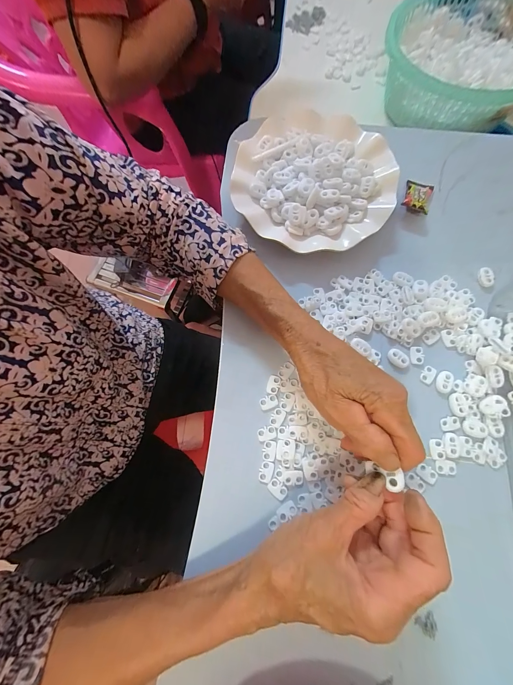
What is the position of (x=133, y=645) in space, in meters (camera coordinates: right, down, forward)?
(-0.084, 0.207, 0.179)

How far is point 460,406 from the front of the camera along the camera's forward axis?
0.255m

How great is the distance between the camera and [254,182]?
303mm

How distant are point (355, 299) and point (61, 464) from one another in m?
0.363

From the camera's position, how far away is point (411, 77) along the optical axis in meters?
0.363

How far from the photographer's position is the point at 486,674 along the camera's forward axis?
0.204 m

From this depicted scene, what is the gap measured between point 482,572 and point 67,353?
1.351 ft

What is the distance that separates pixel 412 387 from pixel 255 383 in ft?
0.521

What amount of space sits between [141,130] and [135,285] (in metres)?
0.458

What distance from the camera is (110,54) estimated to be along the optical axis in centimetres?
42.9

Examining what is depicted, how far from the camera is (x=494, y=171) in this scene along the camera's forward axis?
1.038 feet

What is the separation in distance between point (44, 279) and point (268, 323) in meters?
0.201

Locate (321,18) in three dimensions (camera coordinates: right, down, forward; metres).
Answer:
(0.134, -0.665, 0.536)

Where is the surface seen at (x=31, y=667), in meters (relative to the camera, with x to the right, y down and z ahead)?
(-0.156, 0.226, 0.181)

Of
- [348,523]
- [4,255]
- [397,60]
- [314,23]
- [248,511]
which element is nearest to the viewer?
[348,523]

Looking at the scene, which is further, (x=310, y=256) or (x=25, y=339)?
(x=310, y=256)

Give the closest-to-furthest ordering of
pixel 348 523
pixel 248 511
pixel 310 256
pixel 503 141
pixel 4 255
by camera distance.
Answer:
pixel 348 523 < pixel 4 255 < pixel 248 511 < pixel 310 256 < pixel 503 141

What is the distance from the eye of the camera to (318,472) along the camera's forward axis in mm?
242

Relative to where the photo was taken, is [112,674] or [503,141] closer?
[112,674]

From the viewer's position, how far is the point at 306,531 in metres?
0.171

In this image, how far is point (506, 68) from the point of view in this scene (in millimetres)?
366

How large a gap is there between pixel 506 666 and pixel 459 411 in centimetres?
19.2
